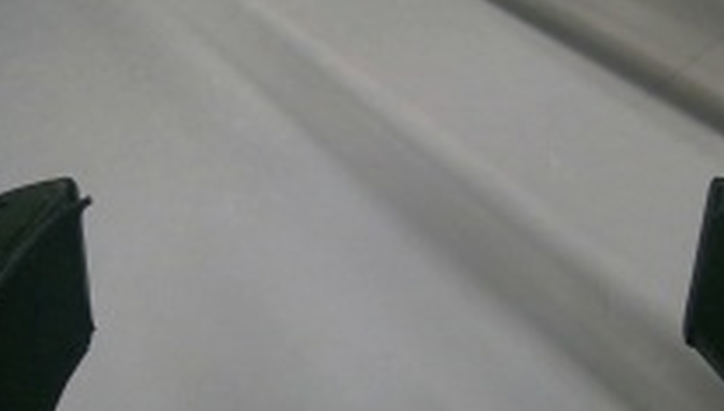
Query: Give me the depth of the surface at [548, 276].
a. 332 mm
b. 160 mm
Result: b
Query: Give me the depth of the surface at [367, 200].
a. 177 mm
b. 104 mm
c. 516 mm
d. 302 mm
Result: a
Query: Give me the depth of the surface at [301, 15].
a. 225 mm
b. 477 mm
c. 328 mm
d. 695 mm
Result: a
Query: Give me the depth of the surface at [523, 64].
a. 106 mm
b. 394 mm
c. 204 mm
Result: c
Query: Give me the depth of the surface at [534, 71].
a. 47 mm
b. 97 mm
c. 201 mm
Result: c
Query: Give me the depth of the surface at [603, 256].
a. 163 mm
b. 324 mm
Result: a
